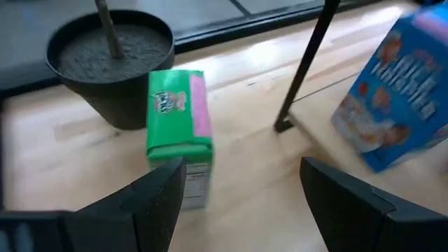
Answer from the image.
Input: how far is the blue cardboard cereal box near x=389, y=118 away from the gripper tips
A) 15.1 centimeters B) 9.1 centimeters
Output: A
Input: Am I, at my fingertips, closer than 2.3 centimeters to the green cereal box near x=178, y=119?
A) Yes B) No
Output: B
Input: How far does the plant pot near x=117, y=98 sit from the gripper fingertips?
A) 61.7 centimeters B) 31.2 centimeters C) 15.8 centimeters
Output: C
